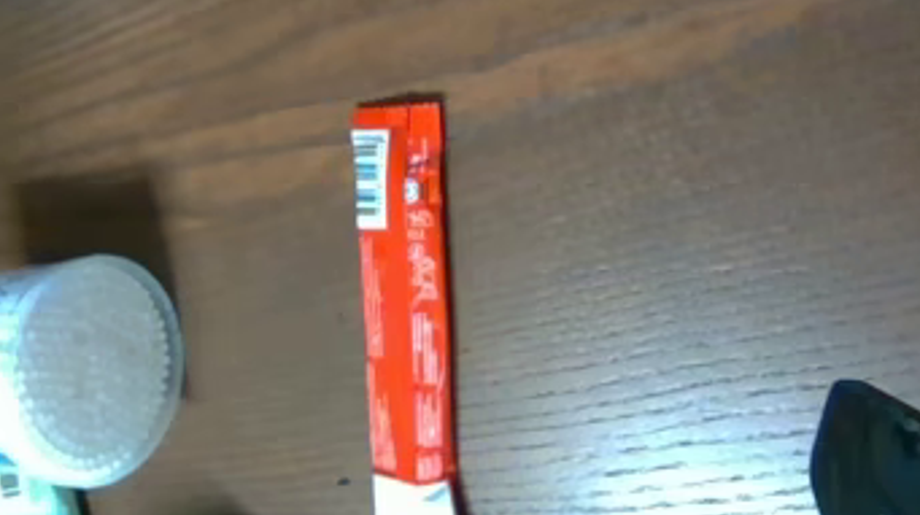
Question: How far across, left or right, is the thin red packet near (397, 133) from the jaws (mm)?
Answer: Right: 12 millimetres

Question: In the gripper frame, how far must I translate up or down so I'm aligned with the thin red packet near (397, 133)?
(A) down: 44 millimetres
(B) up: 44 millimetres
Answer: (A) down: 44 millimetres

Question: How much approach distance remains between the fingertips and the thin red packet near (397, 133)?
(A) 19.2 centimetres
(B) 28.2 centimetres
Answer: (A) 19.2 centimetres

